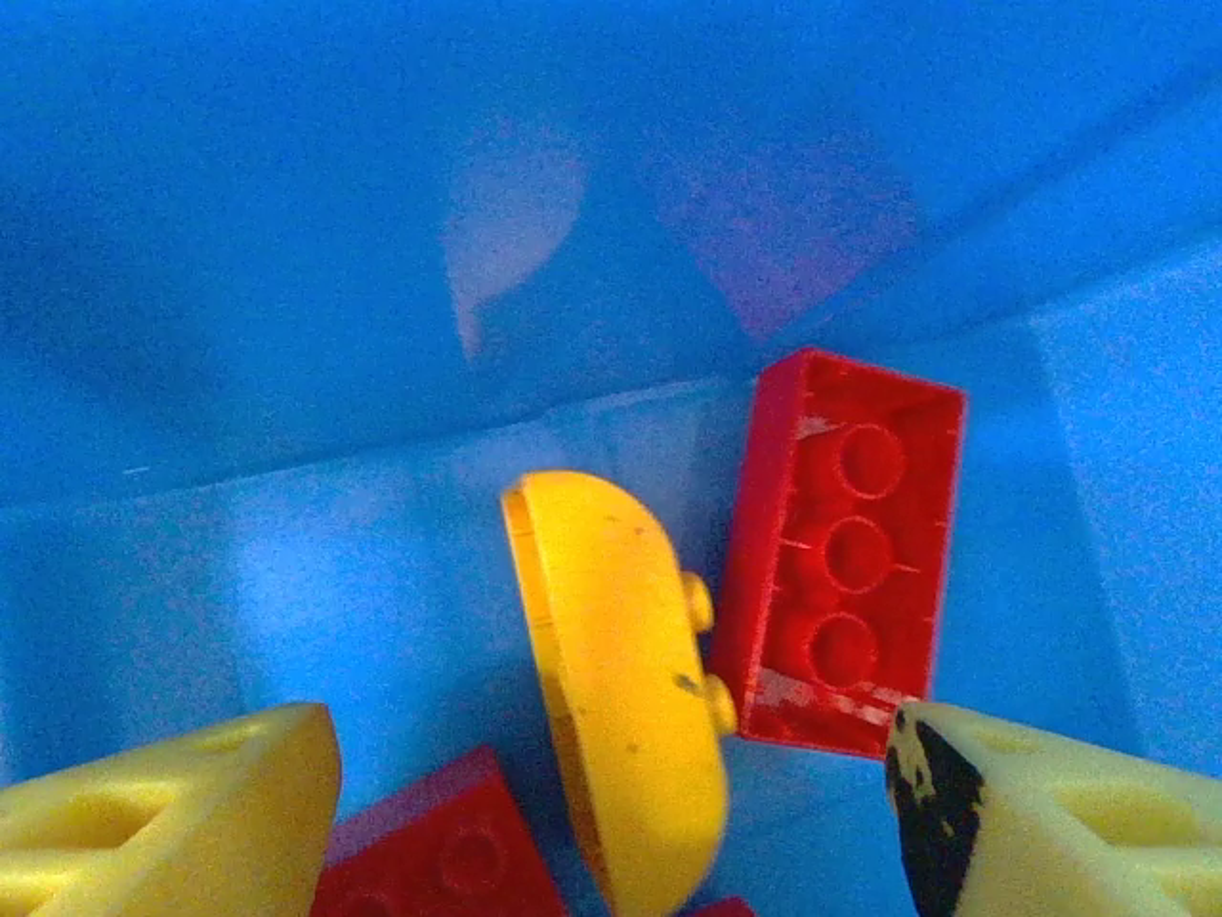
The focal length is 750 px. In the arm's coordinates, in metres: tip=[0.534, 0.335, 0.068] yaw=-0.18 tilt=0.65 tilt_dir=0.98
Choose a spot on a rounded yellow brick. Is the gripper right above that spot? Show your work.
Rounded yellow brick: pixel (611, 669)
Going straight down, the gripper lands at: (594, 728)
Error right in the image ≈ 0.003 m
Error up in the image ≈ 0.008 m
Image right, in the arm's axes = (cos(yaw), sin(yaw)) = (cos(-0.18), sin(-0.18)) = (0.984, -0.179)
Image up, in the arm's axes = (-sin(yaw), cos(yaw)) = (0.179, 0.984)
Move = error right · image right + error up · image up = 0.003 · (0.984, -0.179) + 0.008 · (0.179, 0.984) = (0.004, 0.007) m
New position = tip + move = (0.534, 0.335) + (0.004, 0.007) = (0.538, 0.342) m
Length of the move = √(0.004² + 0.007²) = 0.008 m
Lined up (within 0.02 m)? 0.008 < 0.02, so yes
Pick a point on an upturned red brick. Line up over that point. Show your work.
Upturned red brick: pixel (850, 553)
Going straight down, the gripper lands at: (594, 728)
Error right in the image ≈ 0.047 m
Error up in the image ≈ 0.024 m
Image right, in the arm's axes = (cos(yaw), sin(yaw)) = (cos(-0.18), sin(-0.18)) = (0.984, -0.179)
Image up, in the arm's axes = (-sin(yaw), cos(yaw)) = (0.179, 0.984)
Move = error right · image right + error up · image up = 0.047 · (0.984, -0.179) + 0.024 · (0.179, 0.984) = (0.051, 0.015) m
New position = tip + move = (0.534, 0.335) + (0.051, 0.015) = (0.585, 0.350) m
Length of the move = √(0.051² + 0.015²) = 0.053 m
Already lined up (within 0.02 m)? 0.053 ≥ 0.02, so no
